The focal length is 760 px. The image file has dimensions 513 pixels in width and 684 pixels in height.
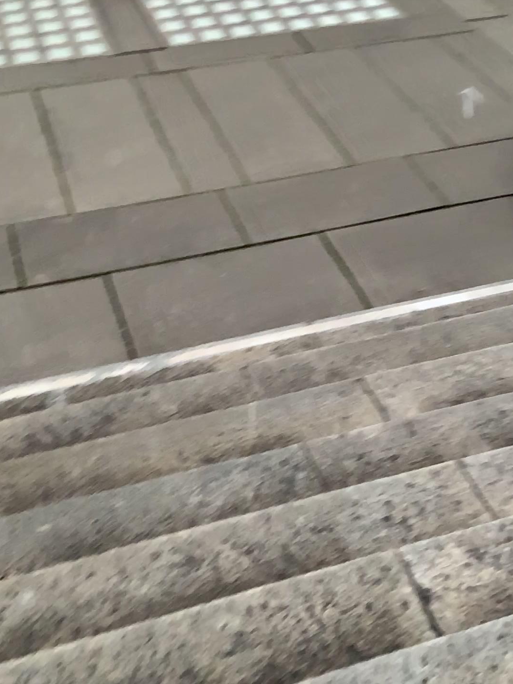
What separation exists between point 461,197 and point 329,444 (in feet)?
9.22

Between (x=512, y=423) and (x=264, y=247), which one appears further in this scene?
(x=264, y=247)

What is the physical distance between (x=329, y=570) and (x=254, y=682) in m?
0.36

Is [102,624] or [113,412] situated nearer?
[102,624]

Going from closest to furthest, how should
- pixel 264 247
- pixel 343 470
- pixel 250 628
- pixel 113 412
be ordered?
pixel 250 628, pixel 343 470, pixel 113 412, pixel 264 247

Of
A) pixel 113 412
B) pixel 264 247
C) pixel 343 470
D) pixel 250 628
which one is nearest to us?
pixel 250 628

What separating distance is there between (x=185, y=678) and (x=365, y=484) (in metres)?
0.92

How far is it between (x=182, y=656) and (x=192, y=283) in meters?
2.63

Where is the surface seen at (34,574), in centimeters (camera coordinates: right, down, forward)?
(-63, 66, 216)

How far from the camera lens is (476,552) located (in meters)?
2.11

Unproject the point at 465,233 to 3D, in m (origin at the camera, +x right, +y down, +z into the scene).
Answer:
(1.28, -0.67, 4.68)

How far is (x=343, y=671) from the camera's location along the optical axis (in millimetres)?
1728

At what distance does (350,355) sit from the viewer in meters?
3.47

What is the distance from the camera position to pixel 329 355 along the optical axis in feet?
11.5

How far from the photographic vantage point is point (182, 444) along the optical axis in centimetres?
289

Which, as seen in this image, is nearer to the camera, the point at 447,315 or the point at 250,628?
the point at 250,628

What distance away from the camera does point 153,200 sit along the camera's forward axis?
15.9ft

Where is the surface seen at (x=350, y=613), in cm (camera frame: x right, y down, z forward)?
(24, 69, 195)

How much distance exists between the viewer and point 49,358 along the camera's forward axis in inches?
148

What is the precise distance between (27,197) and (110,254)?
0.80 metres

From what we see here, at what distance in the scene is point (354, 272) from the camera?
4.34 meters

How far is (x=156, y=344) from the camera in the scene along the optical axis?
3.85 m

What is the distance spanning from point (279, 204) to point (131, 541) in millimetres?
3014
